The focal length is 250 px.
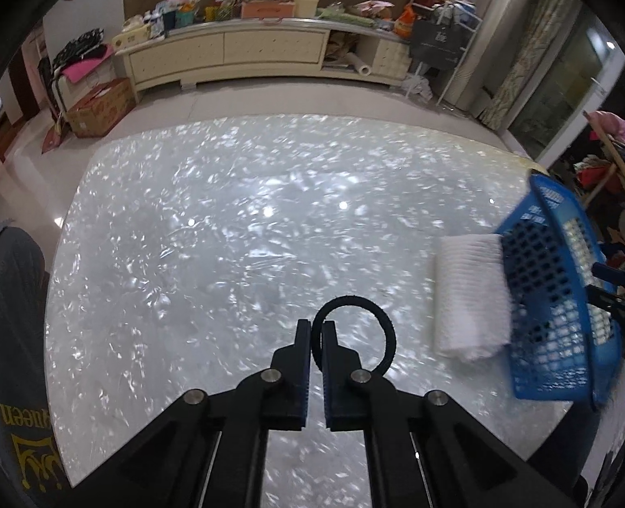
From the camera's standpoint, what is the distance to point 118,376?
155 millimetres

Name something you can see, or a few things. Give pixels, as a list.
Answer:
- upright hair tie (386, 326)

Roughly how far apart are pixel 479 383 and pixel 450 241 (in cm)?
16.4

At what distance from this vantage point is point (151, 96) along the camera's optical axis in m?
1.02

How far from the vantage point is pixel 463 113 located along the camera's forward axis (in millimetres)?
1490

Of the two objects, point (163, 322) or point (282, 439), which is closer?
point (282, 439)

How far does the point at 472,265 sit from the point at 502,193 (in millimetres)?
267

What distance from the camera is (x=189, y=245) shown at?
225mm

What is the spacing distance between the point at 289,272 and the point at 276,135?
0.20 meters

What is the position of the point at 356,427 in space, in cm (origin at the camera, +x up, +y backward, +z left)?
(-5.5, -6.4, -1.4)

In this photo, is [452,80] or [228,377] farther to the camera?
[452,80]

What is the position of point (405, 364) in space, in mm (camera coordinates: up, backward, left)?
(-103, -204, -87)

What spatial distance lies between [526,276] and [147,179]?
0.45 meters

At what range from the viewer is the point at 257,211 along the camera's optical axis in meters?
0.25

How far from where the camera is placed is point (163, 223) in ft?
0.76

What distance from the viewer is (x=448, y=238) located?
0.795 feet

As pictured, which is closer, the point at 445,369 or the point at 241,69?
the point at 445,369

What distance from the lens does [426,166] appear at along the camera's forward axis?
1.110 feet
